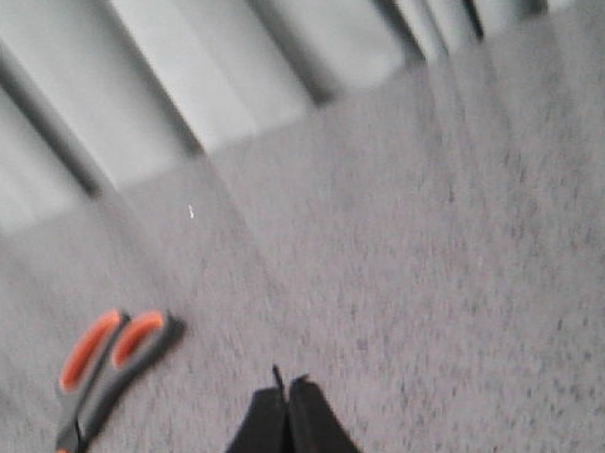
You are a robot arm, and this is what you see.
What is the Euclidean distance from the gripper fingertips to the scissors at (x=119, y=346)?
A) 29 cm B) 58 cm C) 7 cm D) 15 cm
A
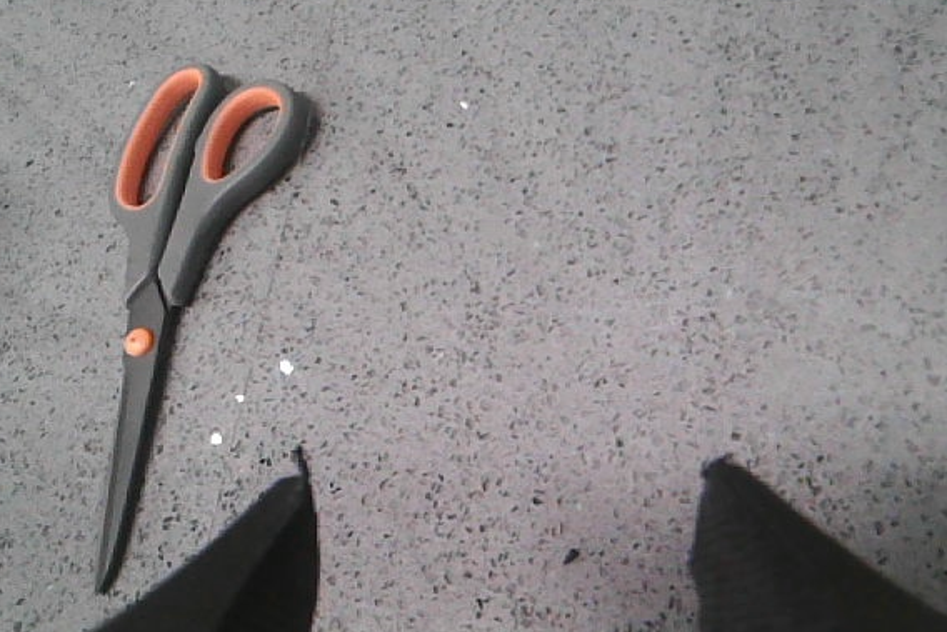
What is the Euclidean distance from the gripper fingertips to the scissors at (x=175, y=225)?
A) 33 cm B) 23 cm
B
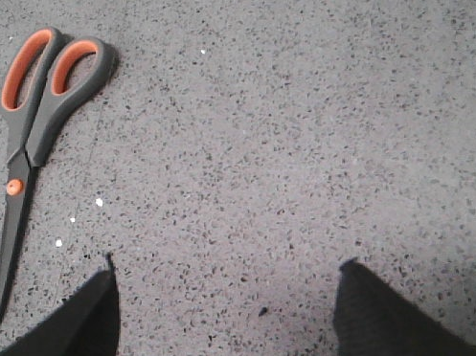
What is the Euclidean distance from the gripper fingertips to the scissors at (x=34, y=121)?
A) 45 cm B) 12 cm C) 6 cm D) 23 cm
D
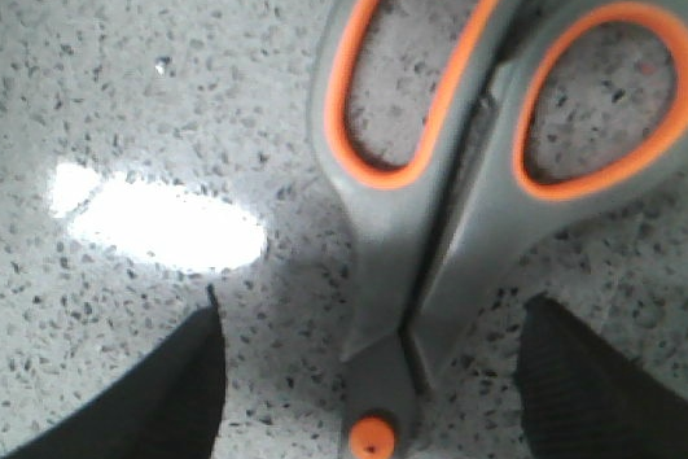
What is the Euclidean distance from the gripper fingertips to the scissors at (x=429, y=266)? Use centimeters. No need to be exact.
2 cm
